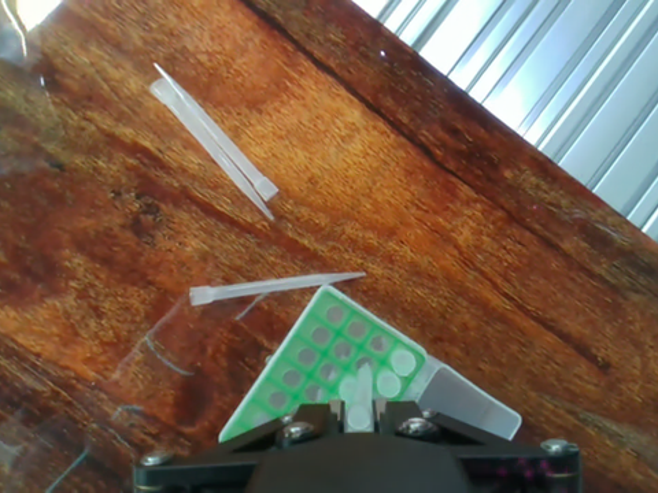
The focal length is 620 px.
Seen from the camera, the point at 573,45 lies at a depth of twenty-two inches.
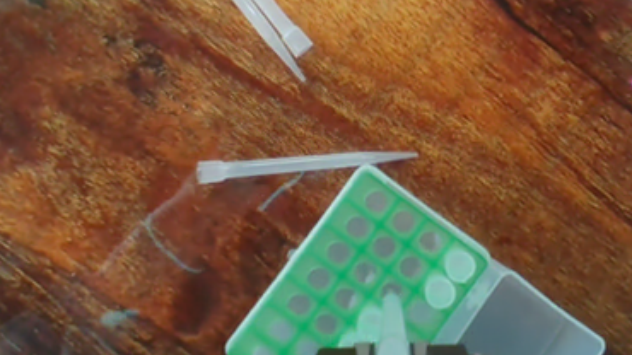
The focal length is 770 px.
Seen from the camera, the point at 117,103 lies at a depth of twenty-one inches.
